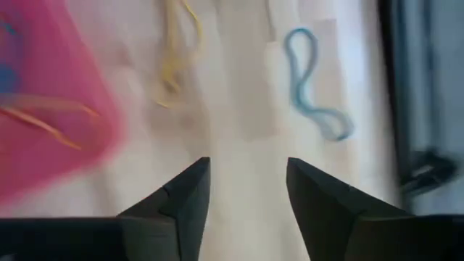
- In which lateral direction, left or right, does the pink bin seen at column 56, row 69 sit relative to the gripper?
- Hmm, left.
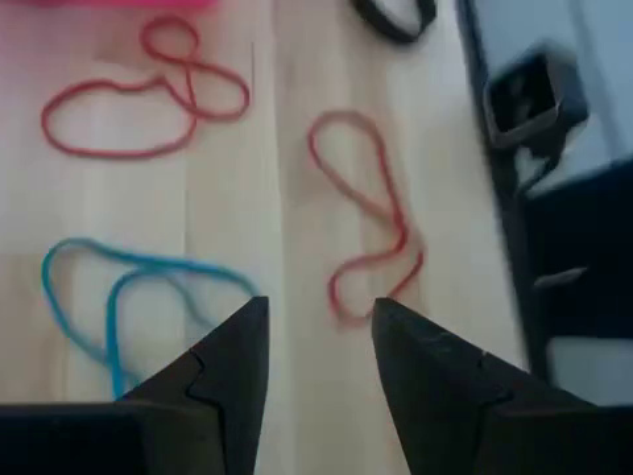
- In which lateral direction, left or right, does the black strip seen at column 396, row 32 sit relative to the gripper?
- Hmm, right.
